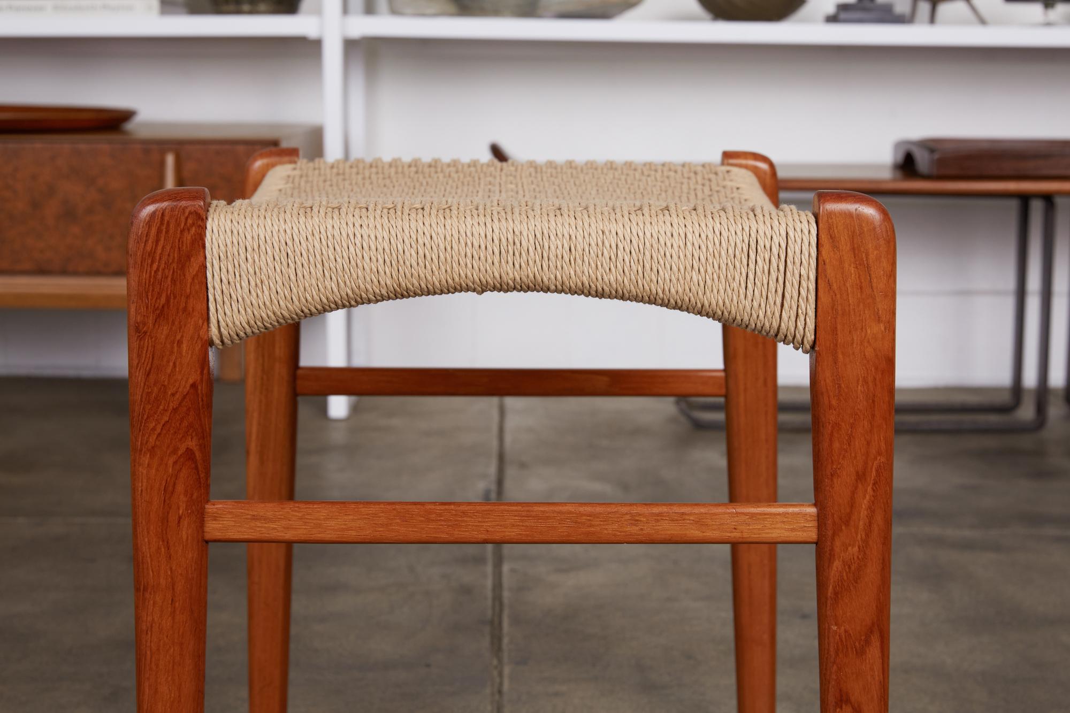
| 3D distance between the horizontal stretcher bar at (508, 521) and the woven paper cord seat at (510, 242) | 15cm |
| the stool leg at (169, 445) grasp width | 4cm |
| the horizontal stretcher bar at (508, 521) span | 33cm |
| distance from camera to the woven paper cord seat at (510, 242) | 93cm |
